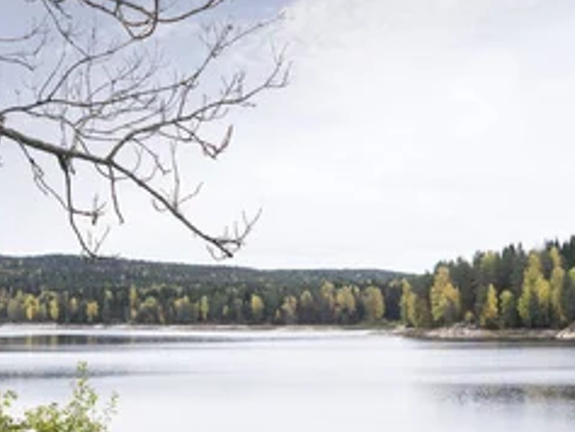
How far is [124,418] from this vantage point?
130 ft

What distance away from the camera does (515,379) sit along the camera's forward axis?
188 ft

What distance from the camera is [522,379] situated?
5708 cm

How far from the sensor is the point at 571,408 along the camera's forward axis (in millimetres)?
39409

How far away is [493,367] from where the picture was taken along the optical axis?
71.3 meters

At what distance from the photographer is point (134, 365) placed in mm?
78395
